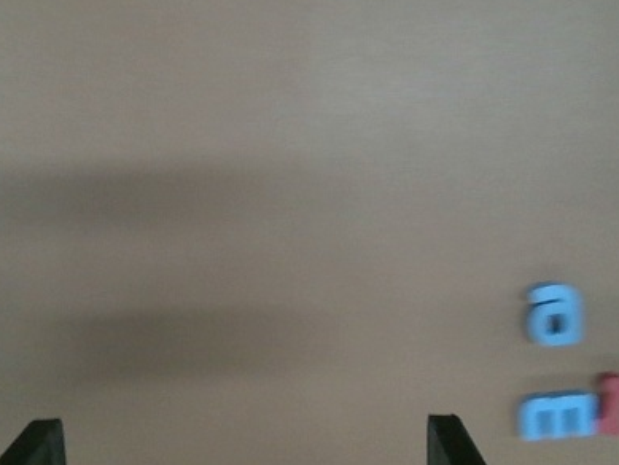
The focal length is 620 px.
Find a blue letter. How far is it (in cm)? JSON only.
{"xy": [556, 325], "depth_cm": 31.9}
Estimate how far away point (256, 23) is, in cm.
30.2
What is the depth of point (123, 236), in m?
0.313
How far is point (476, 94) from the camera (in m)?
0.307
